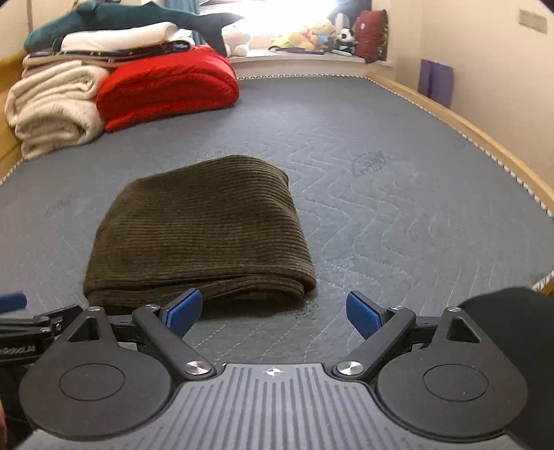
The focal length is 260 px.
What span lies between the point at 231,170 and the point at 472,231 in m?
0.46

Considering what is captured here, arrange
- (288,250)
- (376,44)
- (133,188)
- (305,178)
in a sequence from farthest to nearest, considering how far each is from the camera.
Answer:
(376,44), (305,178), (133,188), (288,250)

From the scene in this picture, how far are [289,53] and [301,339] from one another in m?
1.67

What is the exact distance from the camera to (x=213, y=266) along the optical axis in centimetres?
29.9

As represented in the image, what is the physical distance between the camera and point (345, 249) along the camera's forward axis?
382 mm

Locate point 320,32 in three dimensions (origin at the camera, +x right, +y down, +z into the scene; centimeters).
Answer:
(30.5, -134.7, 131.2)

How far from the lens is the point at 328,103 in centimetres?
95.1

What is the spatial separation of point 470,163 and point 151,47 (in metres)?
1.26

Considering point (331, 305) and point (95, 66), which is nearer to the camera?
point (331, 305)

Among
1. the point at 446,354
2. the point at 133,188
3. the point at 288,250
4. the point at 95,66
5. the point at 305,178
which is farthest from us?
the point at 95,66

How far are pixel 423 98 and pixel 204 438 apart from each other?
138.8 centimetres

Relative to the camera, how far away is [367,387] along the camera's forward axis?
50mm

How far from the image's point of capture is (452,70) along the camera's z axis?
1.00 meters

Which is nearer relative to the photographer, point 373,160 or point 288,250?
point 288,250

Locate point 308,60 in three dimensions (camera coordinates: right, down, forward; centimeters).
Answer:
(20.6, -107.3, 132.7)

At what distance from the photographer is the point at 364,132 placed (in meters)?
0.73

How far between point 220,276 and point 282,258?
0.08 meters

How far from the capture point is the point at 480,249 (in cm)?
36.9

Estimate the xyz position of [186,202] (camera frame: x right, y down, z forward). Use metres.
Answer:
(-0.132, -0.048, 0.369)

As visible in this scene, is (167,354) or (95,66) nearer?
(167,354)

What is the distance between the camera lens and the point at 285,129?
73.8 cm

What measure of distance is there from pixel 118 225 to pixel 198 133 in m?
0.53

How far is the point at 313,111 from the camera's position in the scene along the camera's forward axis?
0.87 metres
